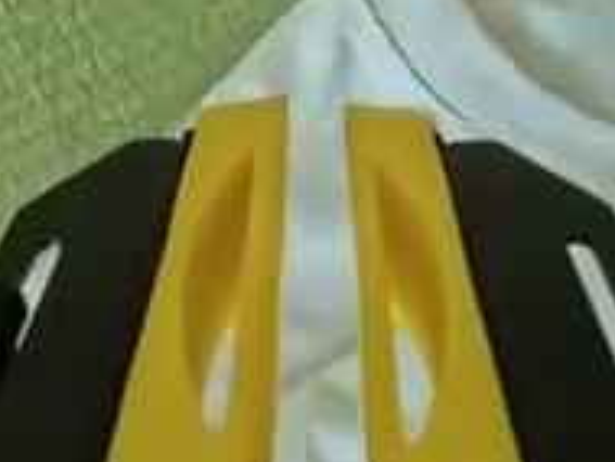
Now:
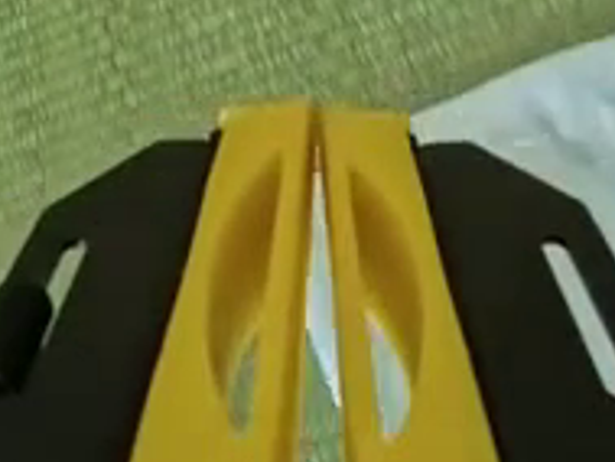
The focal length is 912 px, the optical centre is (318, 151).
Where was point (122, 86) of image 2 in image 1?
out of view
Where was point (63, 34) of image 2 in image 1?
out of view
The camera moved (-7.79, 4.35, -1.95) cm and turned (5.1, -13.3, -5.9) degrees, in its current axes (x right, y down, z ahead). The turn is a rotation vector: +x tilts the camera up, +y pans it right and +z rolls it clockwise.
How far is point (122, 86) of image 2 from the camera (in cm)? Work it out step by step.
Same point in image 1: out of view, so can't triangulate
Depth by eye ≈ 31.2 cm
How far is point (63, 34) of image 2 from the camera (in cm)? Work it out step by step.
Same point in image 1: out of view, so can't triangulate
Depth by eye ≈ 32.3 cm
